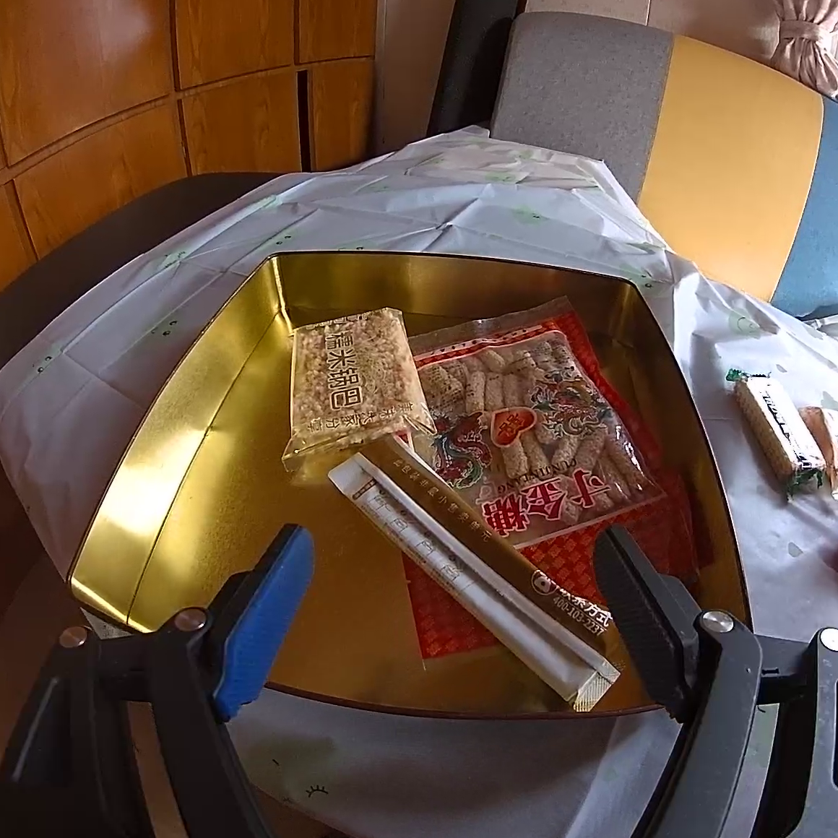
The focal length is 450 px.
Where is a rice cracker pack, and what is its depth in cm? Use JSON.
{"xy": [352, 378], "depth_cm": 25.4}
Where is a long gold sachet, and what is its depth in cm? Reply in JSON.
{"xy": [471, 569], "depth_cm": 18.1}
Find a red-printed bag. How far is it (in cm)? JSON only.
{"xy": [529, 425], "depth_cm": 23.5}
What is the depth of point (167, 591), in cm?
17.5
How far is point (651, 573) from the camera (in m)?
0.085
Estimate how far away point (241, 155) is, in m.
0.834
